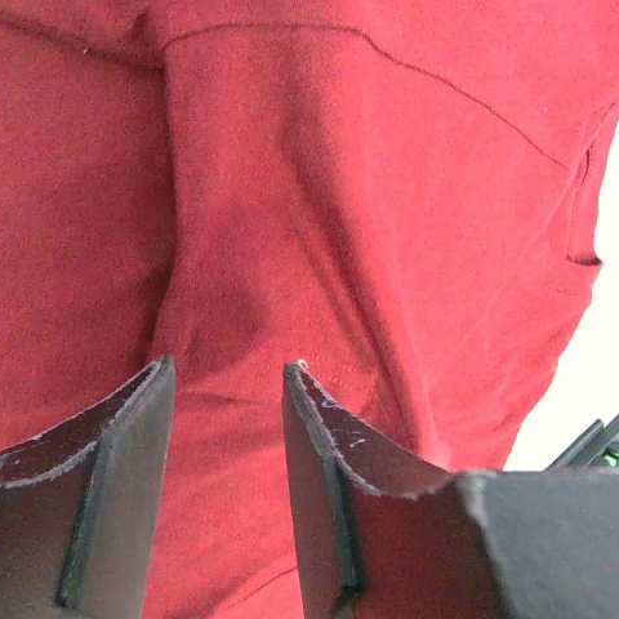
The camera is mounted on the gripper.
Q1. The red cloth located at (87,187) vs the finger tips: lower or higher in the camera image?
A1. The red cloth located at (87,187) is higher in the camera image.

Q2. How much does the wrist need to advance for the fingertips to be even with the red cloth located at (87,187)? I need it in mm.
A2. About 27 mm, forward only.

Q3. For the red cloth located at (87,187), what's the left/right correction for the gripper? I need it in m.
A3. 0.036 m to the left.

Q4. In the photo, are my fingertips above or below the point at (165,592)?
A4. In the photo, the fingertips are above the point at (165,592).

